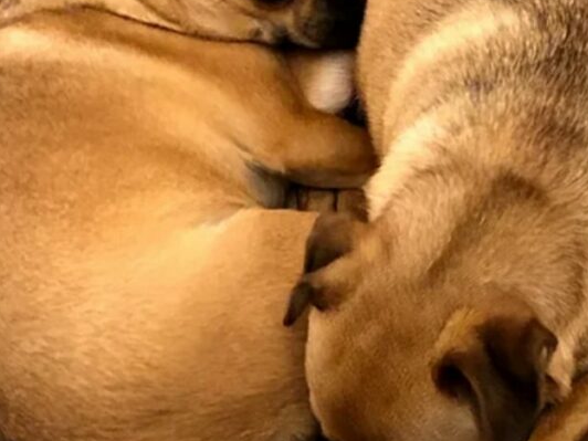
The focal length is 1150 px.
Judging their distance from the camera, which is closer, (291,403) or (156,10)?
(291,403)

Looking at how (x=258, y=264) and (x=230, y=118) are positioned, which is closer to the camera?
(x=258, y=264)

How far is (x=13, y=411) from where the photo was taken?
6.83 ft

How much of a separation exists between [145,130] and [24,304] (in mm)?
485

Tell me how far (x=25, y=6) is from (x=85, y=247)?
31.6 inches

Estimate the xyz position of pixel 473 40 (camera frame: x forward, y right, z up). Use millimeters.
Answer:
(2345, 368, 369)

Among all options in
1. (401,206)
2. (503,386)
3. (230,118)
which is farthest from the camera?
(230,118)

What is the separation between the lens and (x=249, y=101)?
259 centimetres

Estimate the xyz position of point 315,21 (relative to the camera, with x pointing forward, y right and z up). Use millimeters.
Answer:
(2655, 50, 460)

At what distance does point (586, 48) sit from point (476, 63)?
216 mm

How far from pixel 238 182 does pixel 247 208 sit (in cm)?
16

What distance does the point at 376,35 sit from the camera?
2.61 meters

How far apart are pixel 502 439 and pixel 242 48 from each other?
4.31ft

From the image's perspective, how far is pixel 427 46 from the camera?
8.02 ft

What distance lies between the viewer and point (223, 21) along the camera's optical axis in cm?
266

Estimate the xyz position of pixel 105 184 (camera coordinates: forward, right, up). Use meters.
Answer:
(2.26, -0.37, 0.07)

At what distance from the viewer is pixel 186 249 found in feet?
7.10

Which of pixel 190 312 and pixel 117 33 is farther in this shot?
pixel 117 33

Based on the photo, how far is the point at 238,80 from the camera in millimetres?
2600

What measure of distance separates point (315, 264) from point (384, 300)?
18 centimetres

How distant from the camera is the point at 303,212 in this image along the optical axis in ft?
7.58

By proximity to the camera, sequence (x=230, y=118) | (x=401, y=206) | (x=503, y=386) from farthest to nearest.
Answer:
(x=230, y=118) > (x=401, y=206) > (x=503, y=386)

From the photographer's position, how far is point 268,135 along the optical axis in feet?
8.47
